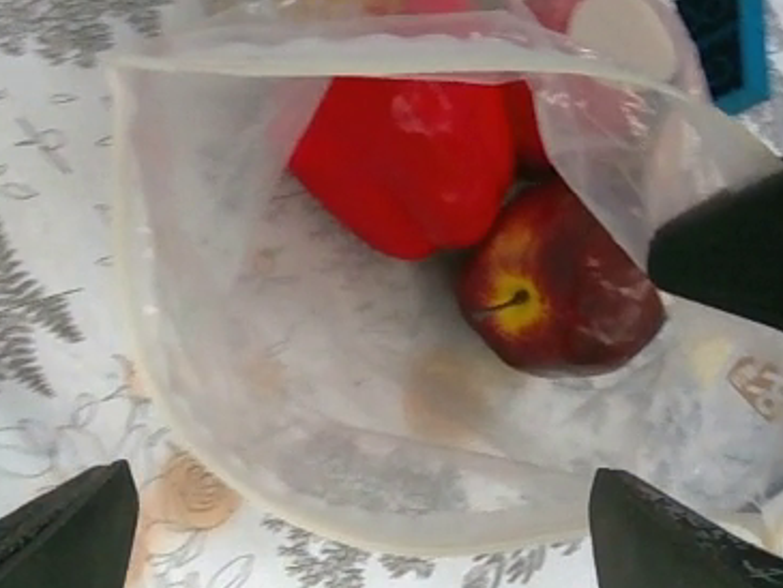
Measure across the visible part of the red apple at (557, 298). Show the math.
Real size ≈ 6.8 cm
Edge pixels: (494, 227), (619, 368)
Size in pixels = sqrt((619 - 494)^2 + (368 - 227)^2) = 188 px
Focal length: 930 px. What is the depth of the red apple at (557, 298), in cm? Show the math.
Distance = focal length * real size / size in pixels = 930 * 6.8 / 188 = 33.6 cm
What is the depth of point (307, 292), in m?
0.33
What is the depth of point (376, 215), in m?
0.32
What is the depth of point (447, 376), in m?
0.36
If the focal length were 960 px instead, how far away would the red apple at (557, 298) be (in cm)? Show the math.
Distance = focal length * real size / size in pixels = 960 * 6.8 / 188 = 34.7 cm
